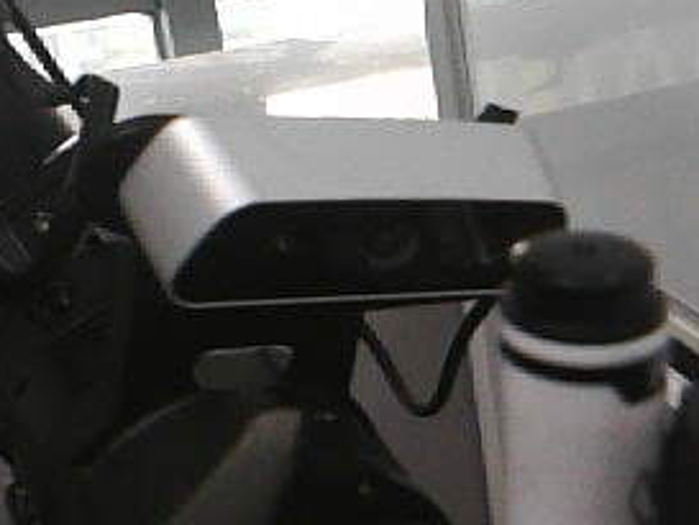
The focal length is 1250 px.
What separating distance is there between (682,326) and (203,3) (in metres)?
1.15

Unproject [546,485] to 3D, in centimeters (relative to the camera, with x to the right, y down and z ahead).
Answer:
(1.7, 1.9, 10.7)

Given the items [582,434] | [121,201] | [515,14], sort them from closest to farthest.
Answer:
[582,434] < [121,201] < [515,14]

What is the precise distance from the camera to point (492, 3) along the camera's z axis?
27.40 inches

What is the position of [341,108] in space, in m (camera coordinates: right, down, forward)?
(-0.007, -0.124, 1.015)

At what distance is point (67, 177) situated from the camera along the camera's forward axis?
0.992 feet

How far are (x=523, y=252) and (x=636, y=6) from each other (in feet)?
1.44

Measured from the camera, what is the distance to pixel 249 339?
9.31 inches

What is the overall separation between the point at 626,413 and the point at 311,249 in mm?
103

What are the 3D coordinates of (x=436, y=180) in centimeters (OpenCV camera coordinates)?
(1.4, -1.4, 20.9)

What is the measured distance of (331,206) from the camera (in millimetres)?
198

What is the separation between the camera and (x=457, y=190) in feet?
0.69

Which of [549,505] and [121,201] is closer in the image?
[549,505]

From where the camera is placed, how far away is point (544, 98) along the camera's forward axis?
650 millimetres

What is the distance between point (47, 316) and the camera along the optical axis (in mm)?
280

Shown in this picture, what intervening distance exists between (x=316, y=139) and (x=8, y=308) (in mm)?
120

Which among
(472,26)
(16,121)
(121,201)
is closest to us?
(121,201)

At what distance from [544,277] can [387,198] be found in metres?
0.10

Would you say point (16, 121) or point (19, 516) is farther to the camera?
point (16, 121)

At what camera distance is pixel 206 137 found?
200 mm

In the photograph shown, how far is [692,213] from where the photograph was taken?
51.7 centimetres

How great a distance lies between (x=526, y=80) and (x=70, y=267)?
0.43 metres

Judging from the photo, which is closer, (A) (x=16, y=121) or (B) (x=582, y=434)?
(B) (x=582, y=434)
